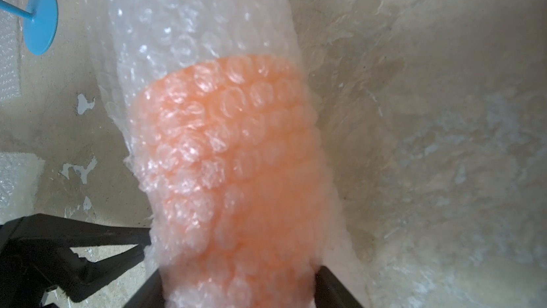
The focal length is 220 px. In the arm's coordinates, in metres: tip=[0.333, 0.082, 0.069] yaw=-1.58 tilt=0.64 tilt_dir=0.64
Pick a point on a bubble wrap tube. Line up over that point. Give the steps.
Bubble wrap tube: pixel (197, 59)
Going straight down, the gripper lands at: (278, 237)
Gap right in the picture ≈ -0.004 m
Gap up in the picture ≈ 0.079 m
Picture right, in the arm's axes = (cos(yaw), sin(yaw)) = (cos(-1.58), sin(-1.58)) = (-0.009, -1.000)
Picture up, in the arm's axes = (-sin(yaw), cos(yaw)) = (1.000, -0.009)
Move = gap right × picture right + gap up × picture up = -0.004 × (-0.009, -1.000) + 0.079 × (1.000, -0.009) = (0.079, 0.003) m
Target = tip + move = (0.333, 0.082) + (0.079, 0.003) = (0.412, 0.085) m
Distance to move = √(0.079² + 0.003²) = 0.079 m
Lined up before the move (within 0.02 m)? 0.079 ≥ 0.02, so no
